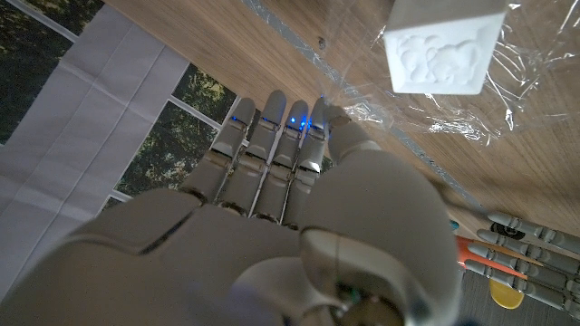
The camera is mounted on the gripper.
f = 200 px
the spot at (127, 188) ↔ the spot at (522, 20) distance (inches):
21.2
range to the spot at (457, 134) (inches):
10.0
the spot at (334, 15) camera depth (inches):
7.3
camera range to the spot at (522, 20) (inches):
5.2
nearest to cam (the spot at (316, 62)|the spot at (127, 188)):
spot at (316, 62)
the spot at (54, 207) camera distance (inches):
13.4
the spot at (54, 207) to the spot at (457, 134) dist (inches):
24.5
